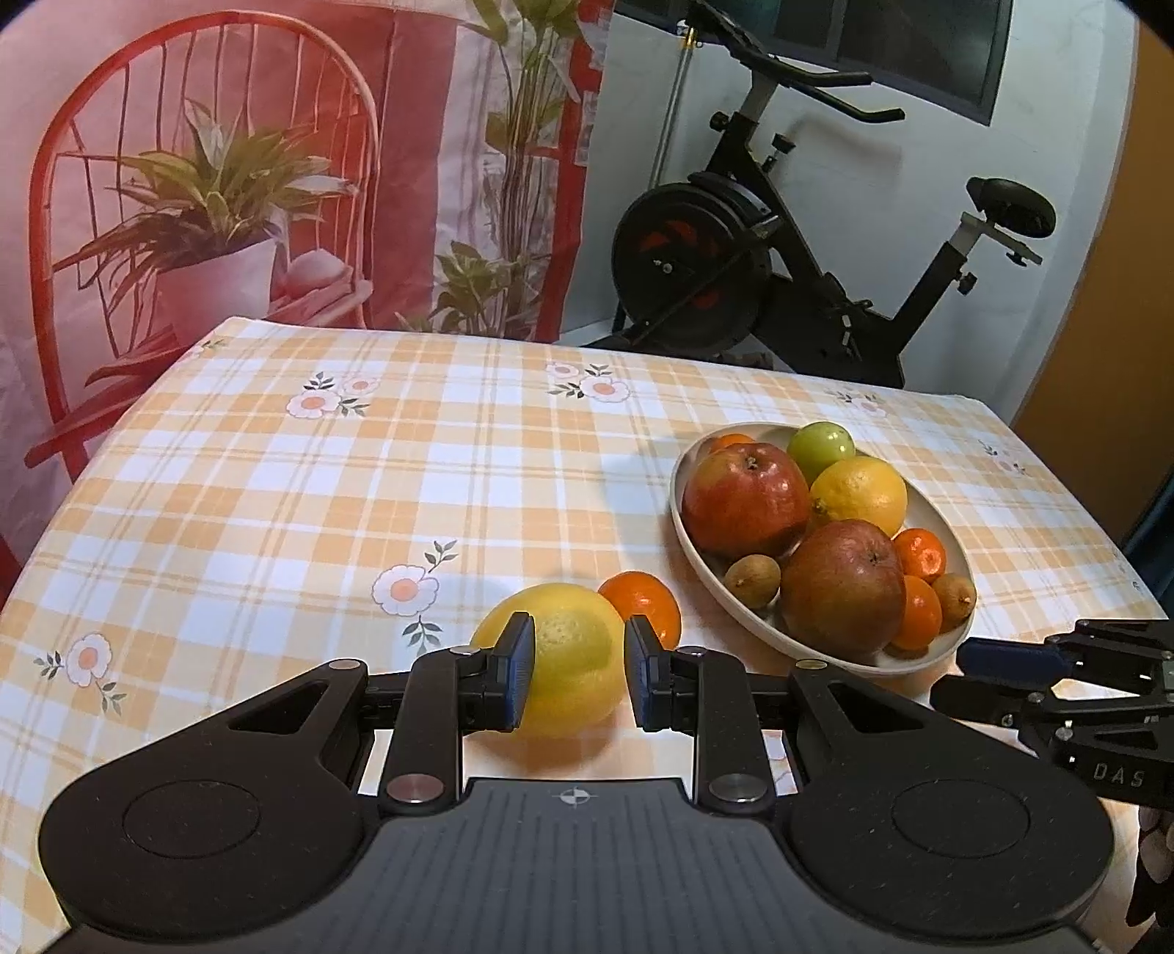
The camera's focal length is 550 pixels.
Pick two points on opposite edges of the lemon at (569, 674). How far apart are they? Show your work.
Physical size: about 5.4 cm
Edges: (525, 589), (595, 723)
Size in pixels = sqrt((595 - 525)^2 + (723 - 589)^2) = 151 px
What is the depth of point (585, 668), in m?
0.18
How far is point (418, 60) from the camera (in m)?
0.47
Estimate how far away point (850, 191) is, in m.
1.17
